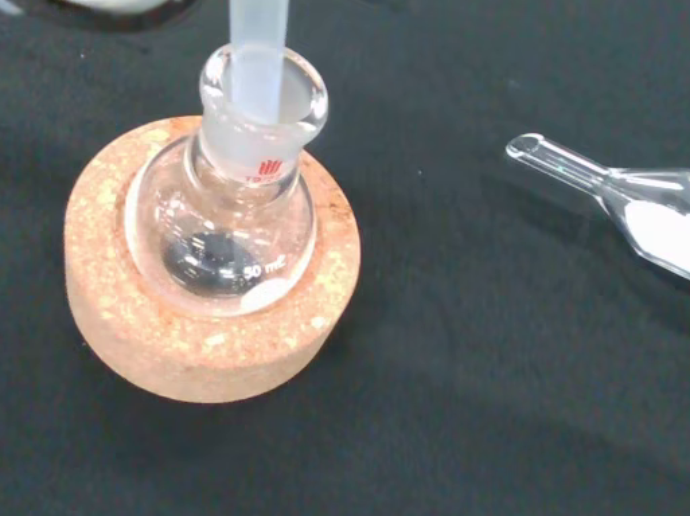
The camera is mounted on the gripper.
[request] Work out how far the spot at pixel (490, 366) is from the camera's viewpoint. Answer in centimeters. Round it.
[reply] about 26 cm
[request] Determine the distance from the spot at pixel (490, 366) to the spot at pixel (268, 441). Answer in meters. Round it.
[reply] about 0.08 m
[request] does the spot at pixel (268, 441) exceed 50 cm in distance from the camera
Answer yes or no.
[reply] no
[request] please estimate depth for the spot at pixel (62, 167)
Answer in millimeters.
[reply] about 255 mm
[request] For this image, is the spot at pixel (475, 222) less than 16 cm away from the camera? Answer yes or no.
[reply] no
